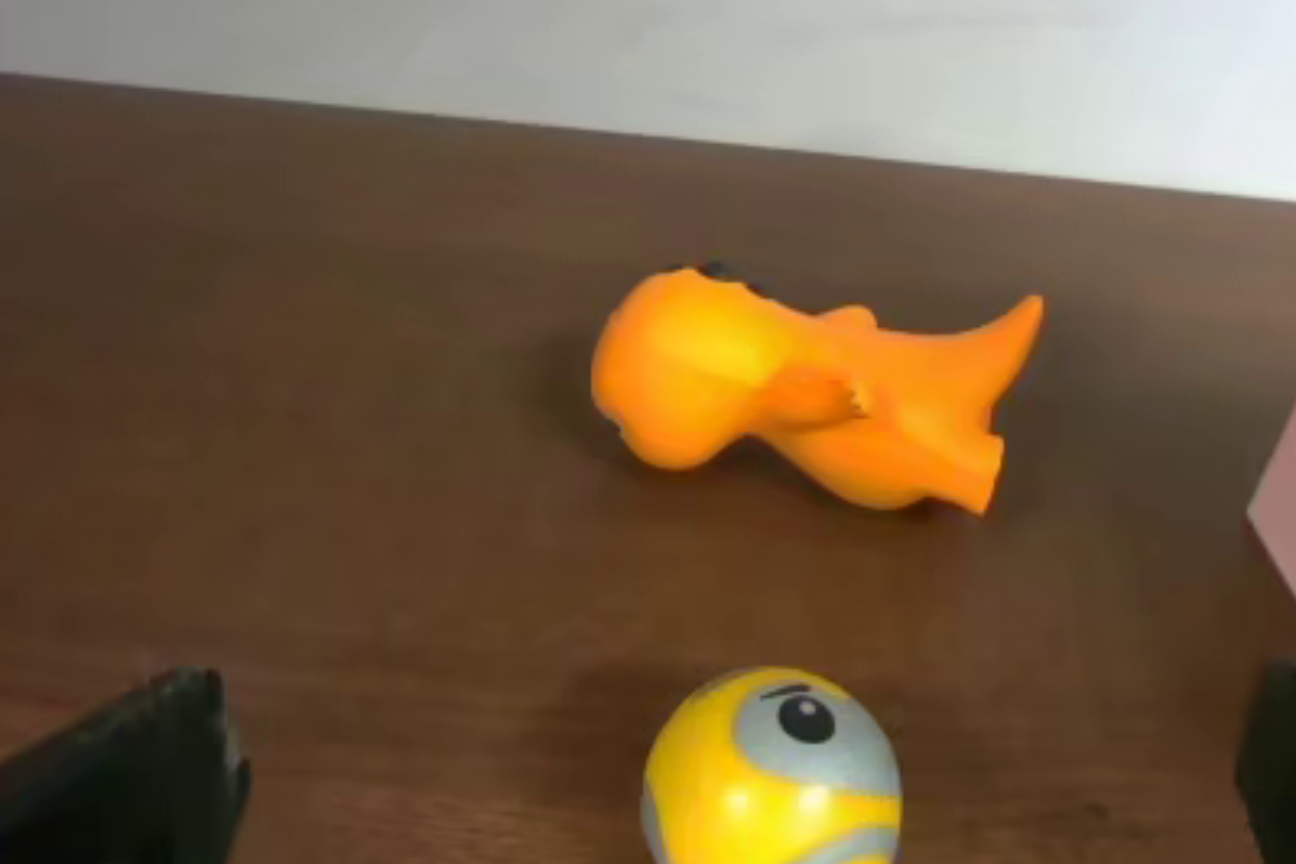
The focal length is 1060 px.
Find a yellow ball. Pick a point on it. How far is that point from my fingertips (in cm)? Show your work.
Where the fingertips would meet: pixel (742, 717), depth ≈ 9.5 cm
Yellow ball: pixel (771, 768), depth ≈ 22.0 cm
Ahead = object depth - fingertip depth = 22.0 - 9.5 = 12.5 cm
Right of the fingertips ≈ 0.5 cm
Down from the fingertips ≈ 5.5 cm
Distance = √(ahead² + right² + down²) = √(12.5² + 0.5² + 5.5²) = 13.7 cm
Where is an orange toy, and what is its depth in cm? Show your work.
Pixel: (865, 401)
Edge pixels: (596, 369), (990, 405)
Apparent span = √((990 - 596)² + (405 - 369)²) = 396 px
True span ≈ 12.7 cm
Depth = focal length × true span / apparent span = 1060 × 12.7 / 396 = 34.0 cm
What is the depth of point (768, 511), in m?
0.36
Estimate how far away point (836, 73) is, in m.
0.60
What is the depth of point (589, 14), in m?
0.58
